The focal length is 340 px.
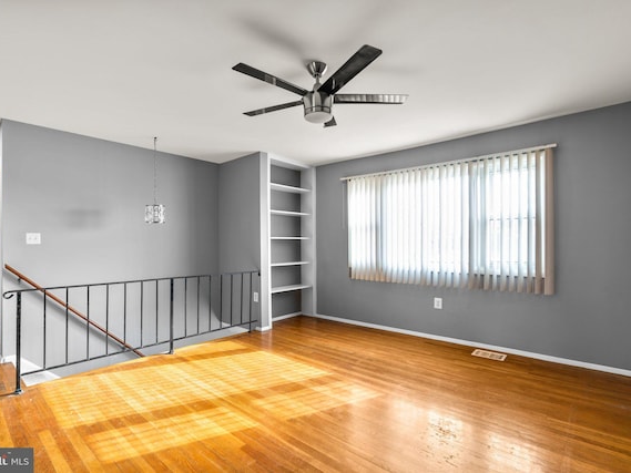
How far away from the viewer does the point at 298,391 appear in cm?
277

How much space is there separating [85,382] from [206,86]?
267cm

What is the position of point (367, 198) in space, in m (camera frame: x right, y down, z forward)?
(0.75, -0.54, 4.86)

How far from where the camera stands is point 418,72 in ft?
8.24

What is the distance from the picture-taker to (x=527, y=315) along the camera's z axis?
3.61 m

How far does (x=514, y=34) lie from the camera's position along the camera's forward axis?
206cm

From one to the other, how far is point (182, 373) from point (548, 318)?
144 inches

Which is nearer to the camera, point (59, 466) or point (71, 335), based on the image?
point (59, 466)

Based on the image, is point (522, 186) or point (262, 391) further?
point (522, 186)

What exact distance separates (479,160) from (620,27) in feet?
6.28

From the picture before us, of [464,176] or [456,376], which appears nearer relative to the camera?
[456,376]

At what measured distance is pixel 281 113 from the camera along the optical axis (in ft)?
10.9

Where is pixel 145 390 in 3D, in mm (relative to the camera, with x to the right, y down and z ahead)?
(-1383, 1256, 2744)

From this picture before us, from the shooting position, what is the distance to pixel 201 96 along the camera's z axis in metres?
2.88

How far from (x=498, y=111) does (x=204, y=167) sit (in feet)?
13.1

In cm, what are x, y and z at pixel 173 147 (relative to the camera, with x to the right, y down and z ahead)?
(-189, -118, 449)

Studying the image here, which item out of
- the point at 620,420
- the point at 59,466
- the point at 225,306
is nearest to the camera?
the point at 59,466

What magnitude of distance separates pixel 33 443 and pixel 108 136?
127 inches

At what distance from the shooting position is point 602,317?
126 inches

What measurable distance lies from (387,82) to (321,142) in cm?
167

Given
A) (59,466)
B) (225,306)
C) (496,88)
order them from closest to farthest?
(59,466) < (496,88) < (225,306)

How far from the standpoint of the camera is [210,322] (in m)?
5.15

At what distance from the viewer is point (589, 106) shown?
319cm
